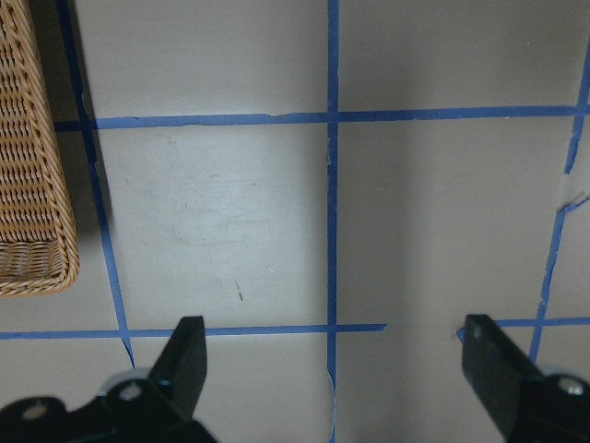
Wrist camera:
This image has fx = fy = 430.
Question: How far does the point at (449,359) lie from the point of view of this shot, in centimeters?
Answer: 51.0 cm, roughly.

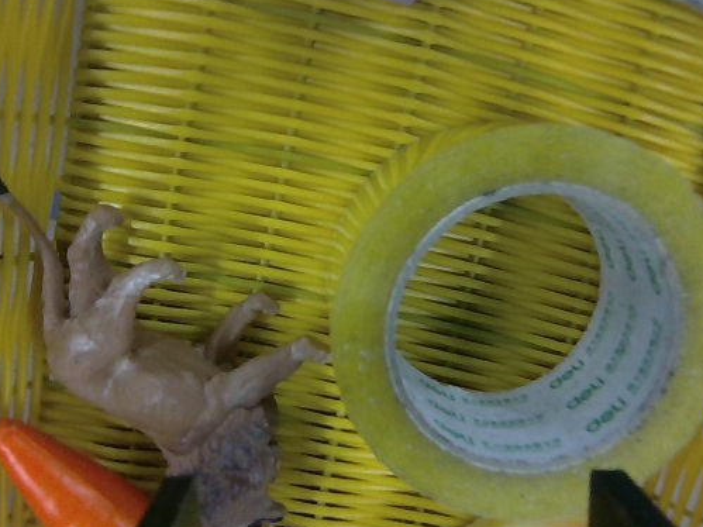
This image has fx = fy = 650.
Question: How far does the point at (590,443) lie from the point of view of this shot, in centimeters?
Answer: 18.9 cm, roughly.

